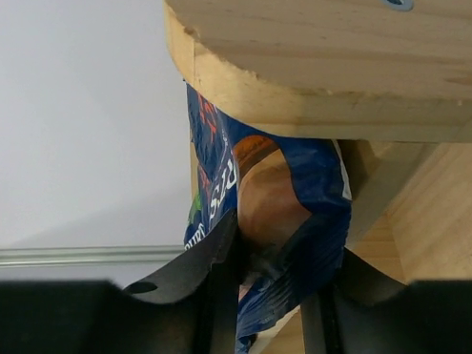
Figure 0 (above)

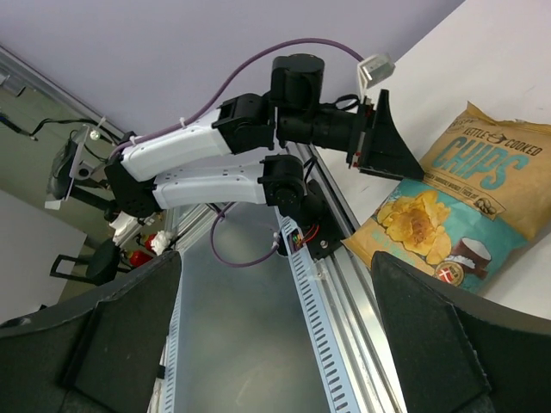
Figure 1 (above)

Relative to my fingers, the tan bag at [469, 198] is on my right.
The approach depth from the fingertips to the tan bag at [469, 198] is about one hundred sixty-nine millimetres.
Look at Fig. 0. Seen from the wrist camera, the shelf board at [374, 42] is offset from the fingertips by twenty-five millimetres right.
